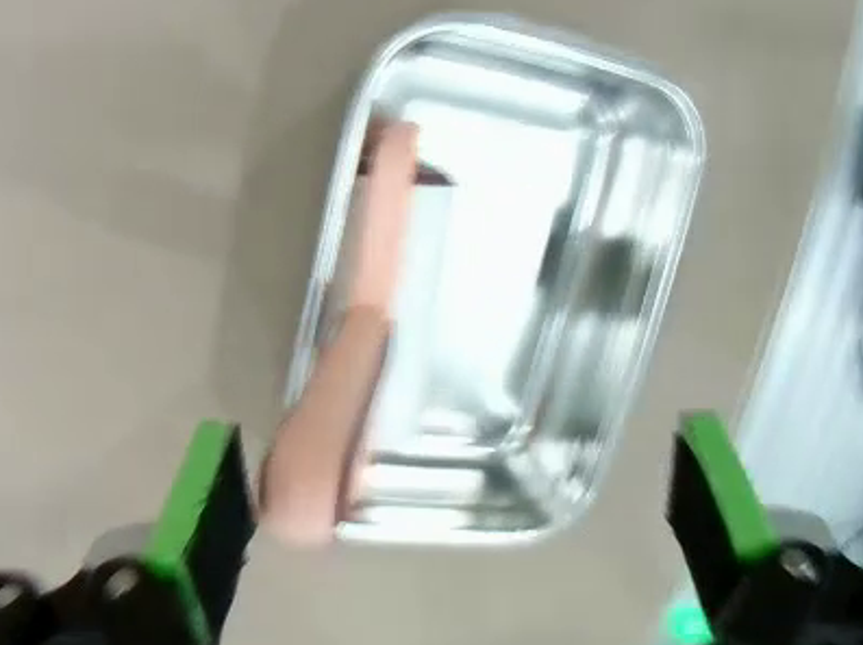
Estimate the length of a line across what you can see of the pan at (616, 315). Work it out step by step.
True size ≈ 12.9 cm
Edge pixels: (311, 249), (655, 339)
Size in pixels = √((655 − 311)² + (339 − 249)²) = 356 px
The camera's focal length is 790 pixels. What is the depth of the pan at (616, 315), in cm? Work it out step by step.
Distance = focal length × true size ÷ size in pixels = 790 × 12.9 ÷ 356 = 28.6 cm
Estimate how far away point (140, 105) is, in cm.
27.3
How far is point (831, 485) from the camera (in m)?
0.63
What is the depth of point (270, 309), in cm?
30.5
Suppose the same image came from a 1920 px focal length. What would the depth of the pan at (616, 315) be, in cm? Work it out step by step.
Distance = focal length × true size ÷ size in pixels = 1920 × 12.9 ÷ 356 = 69.6 cm
